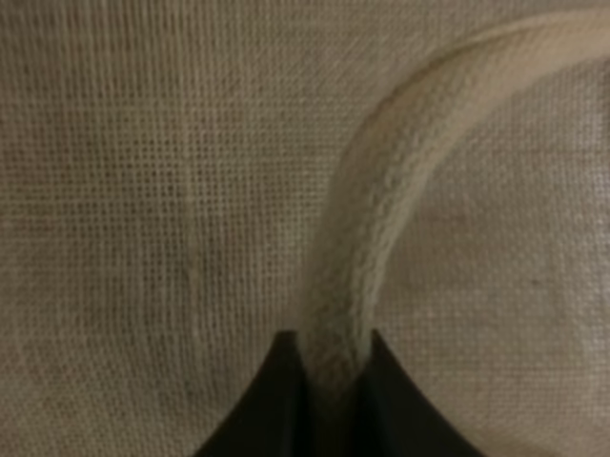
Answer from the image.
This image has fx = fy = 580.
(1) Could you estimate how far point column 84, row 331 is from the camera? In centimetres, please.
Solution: 18.2 centimetres.
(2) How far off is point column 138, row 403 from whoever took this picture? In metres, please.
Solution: 0.190 metres.
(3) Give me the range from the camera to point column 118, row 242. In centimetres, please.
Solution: 17.9 centimetres.
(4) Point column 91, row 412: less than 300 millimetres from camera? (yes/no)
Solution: Yes.
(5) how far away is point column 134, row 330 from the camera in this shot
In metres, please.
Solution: 0.185 metres.
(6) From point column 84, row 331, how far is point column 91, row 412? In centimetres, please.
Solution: 2.7 centimetres.
